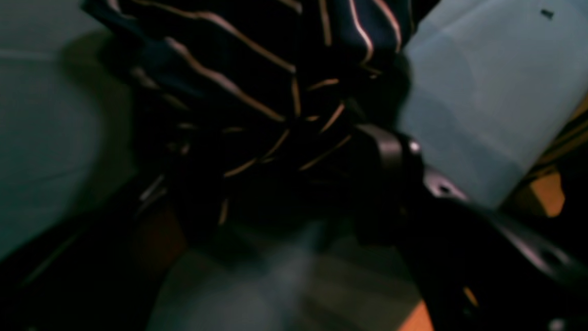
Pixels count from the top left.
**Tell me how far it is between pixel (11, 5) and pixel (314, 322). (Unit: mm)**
394 mm

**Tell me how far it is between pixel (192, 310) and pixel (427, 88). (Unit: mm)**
280 mm

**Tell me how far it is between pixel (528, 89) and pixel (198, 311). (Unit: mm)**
381 mm

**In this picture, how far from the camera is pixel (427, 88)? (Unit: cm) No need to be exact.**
28 cm

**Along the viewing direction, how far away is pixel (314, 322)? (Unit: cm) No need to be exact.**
17 cm

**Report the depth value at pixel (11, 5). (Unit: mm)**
268 mm

